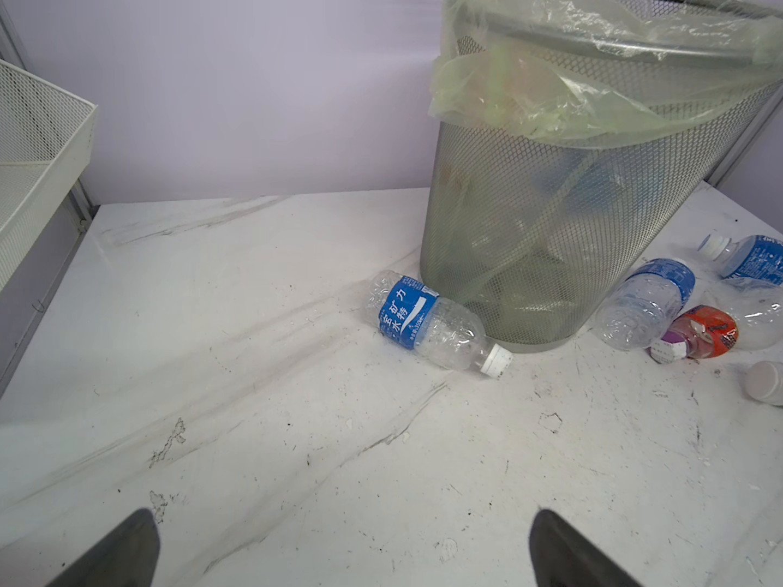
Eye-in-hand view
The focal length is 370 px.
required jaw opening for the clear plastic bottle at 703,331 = 0.052 m.
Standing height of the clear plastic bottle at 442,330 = 0.062 m.
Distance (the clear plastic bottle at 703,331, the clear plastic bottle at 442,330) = 0.293 m.
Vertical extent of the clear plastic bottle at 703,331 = 0.051 m.
